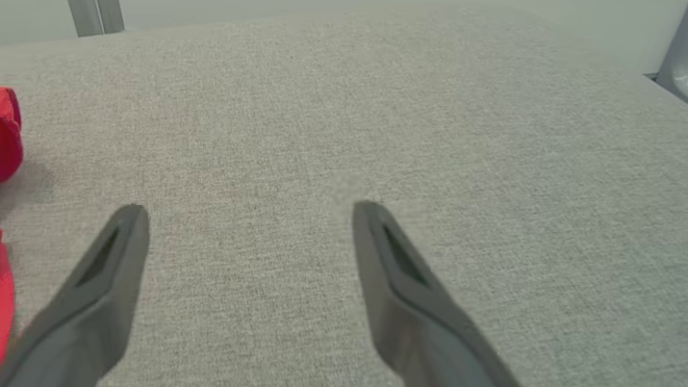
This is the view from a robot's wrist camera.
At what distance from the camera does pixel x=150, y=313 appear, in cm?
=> 19.4 cm
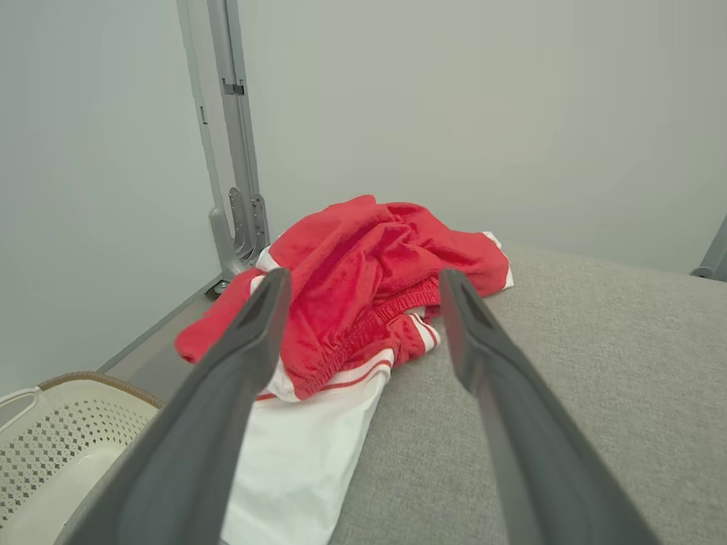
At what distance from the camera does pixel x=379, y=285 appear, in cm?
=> 28.7 cm
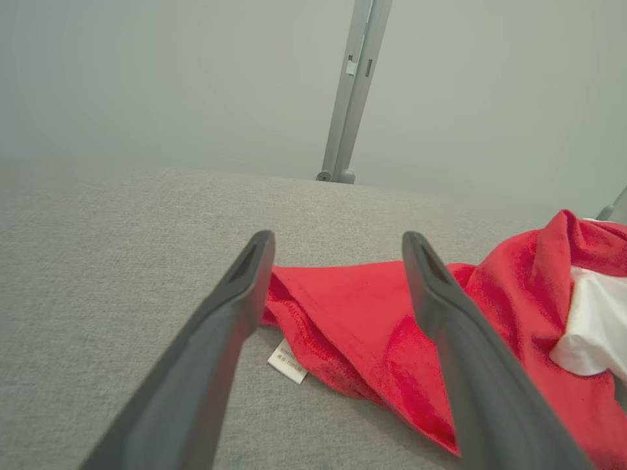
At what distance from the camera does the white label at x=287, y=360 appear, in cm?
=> 20.7 cm
